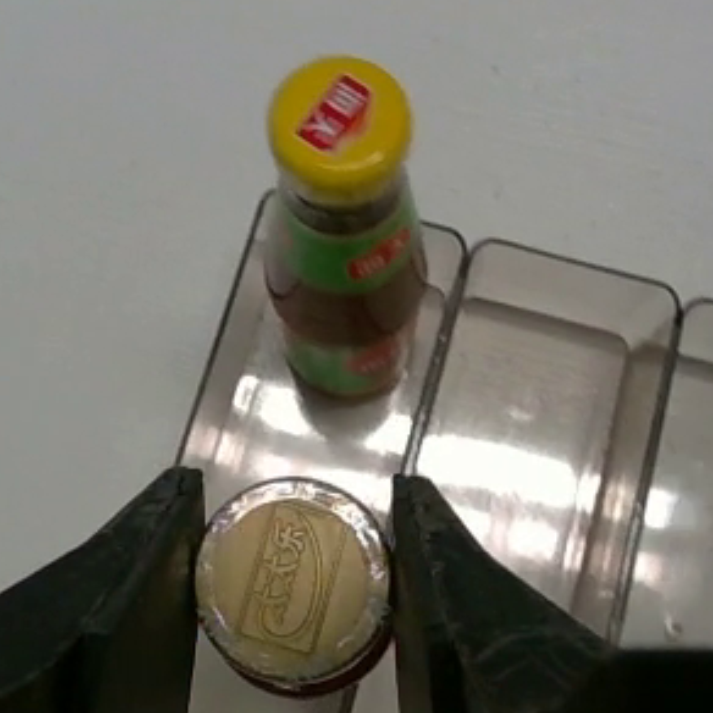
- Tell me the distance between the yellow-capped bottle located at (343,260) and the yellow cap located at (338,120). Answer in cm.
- 4.7 cm
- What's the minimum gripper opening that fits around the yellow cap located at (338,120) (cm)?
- 3.2 cm
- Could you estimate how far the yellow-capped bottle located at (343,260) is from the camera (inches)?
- 10.0 in
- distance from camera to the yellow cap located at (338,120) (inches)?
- 8.5 in
